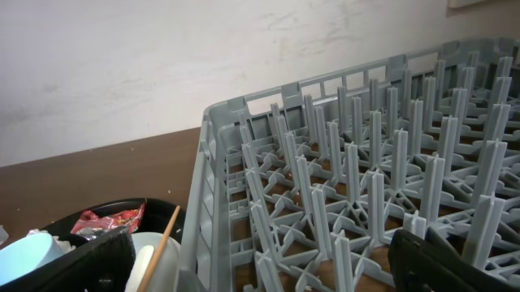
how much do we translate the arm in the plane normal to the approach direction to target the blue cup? About 8.5 inches to the left and 5.0 inches down.
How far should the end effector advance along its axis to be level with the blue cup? 4.5 inches.
